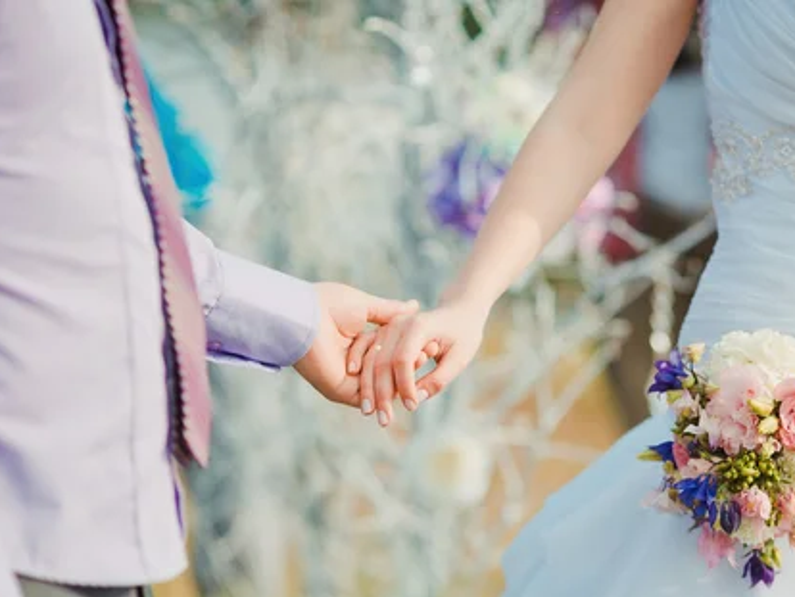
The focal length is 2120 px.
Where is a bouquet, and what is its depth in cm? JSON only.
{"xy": [755, 448], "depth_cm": 192.1}
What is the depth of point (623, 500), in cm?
209.5
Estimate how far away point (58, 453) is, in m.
1.619
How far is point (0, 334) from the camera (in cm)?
159.7
